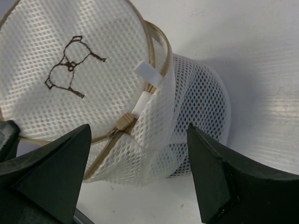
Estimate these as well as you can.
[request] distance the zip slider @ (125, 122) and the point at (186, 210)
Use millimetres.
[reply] 179
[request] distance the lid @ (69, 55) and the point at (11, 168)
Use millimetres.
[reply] 141
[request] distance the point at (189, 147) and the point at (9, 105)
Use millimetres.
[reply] 168
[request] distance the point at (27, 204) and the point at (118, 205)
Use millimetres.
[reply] 353
